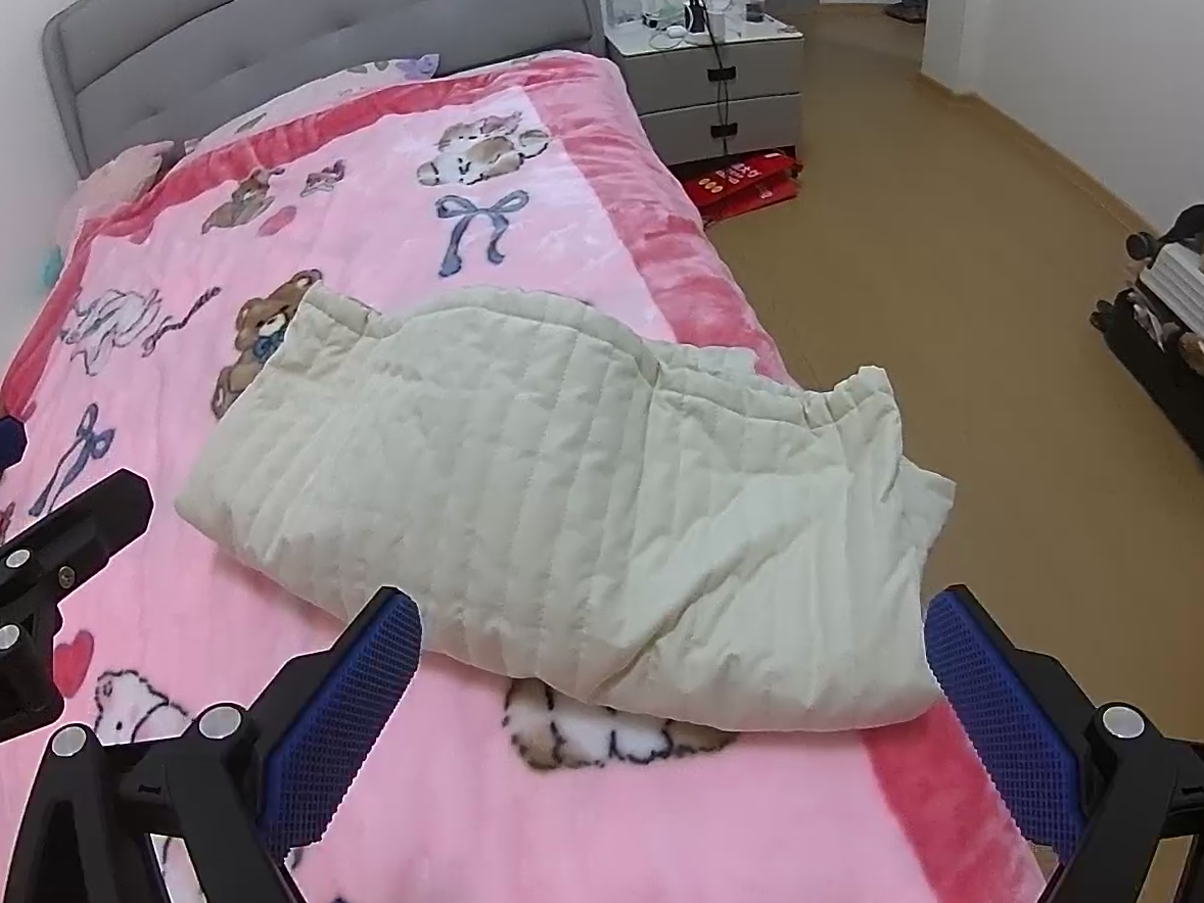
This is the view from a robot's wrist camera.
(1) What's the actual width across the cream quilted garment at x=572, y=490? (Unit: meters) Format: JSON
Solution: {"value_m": 0.221}
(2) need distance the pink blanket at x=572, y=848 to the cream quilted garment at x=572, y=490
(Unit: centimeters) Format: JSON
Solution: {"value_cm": 21.7}
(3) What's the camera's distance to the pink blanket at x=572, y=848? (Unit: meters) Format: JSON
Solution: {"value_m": 0.305}
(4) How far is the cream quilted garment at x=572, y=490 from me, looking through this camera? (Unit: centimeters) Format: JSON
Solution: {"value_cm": 34.5}
